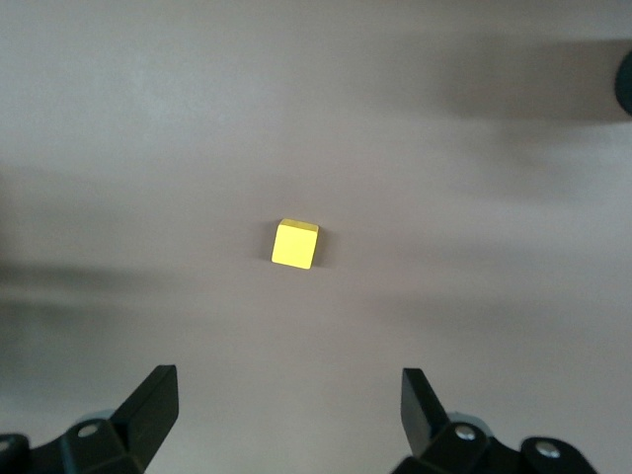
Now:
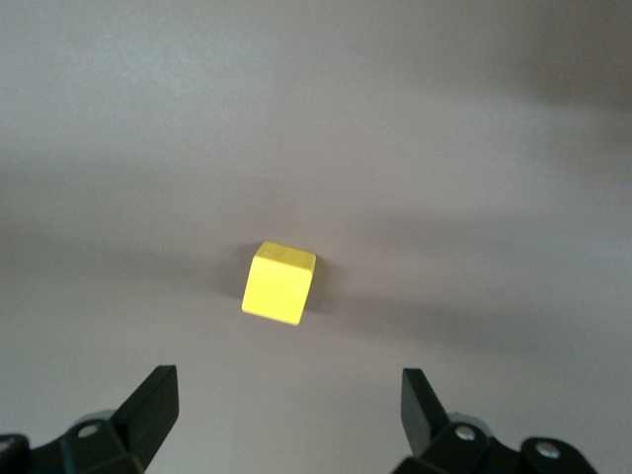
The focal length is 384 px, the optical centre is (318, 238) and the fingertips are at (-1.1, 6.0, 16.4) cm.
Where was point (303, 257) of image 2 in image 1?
[311, 226]
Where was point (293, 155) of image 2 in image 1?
[300, 159]
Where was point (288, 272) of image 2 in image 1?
[301, 233]
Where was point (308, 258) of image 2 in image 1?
[314, 226]
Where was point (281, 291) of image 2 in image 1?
[296, 246]
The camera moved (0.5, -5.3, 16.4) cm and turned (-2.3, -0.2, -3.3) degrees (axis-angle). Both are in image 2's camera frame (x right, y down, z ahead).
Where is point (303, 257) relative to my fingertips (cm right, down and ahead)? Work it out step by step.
In image 1: (311, 226)
Lens distortion: small
Without the rotation = (311, 226) rotated by (2.3, 0.2, 3.3) degrees = (313, 210)
Shift in y = 210 - 257 = -47 px
Pixels from centre = 210 - 238 = -28 px
Depth = (focal length * move down - pixels from centre * move ahead) / shift = (384 * (-5.3) - (-28) * 16.4) / (-47) = (-2035.2 - (-459.2)) / (-47) = -1576 / (-47) = 33.5 cm
Right of the camera = (x - centre x) * depth / focal length = (303 - 318) * 33.5 / 384 = -1.3 cm
Down from the camera = (y - centre y) * depth / focal length = (257 - 238) * 33.5 / 384 = 1.7 cm
From the fingertips = (right, down, depth) - fingertips = (-1.3, 1.7, 33.5) - (-1.1, 6.0, 16.4) = (-0.2, -4.3, 17.1) cm
If I closed now, would that point be between the fingertips? no
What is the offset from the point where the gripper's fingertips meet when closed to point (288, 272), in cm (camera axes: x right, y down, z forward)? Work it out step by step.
In image 1: (301, 233)
Lens distortion: small
Without the rotation = (301, 233) rotated by (2.3, 0.2, 3.3) degrees = (303, 217)
Shift in y = 217 - 272 = -55 px
Pixels from centre = 217 - 238 = -21 px
Depth = (focal length * move down - pixels from centre * move ahead) / shift = (384 * (-5.3) - (-21) * 16.4) / (-55) = (-2035.2 - (-344.4)) / (-55) = -1690.8 / (-55) = 30.7 cm
Right of the camera = (x - centre x) * depth / focal length = (288 - 318) * 30.7 / 384 = -2.4 cm
Down from the camera = (y - centre y) * depth / focal length = (272 - 238) * 30.7 / 384 = 2.7 cm
From the fingertips = (right, down, depth) - fingertips = (-2.4, 2.7, 30.7) - (-1.1, 6.0, 16.4) = (-1.3, -3.3, 14.3) cm
If I closed now, would that point be between the fingertips? no
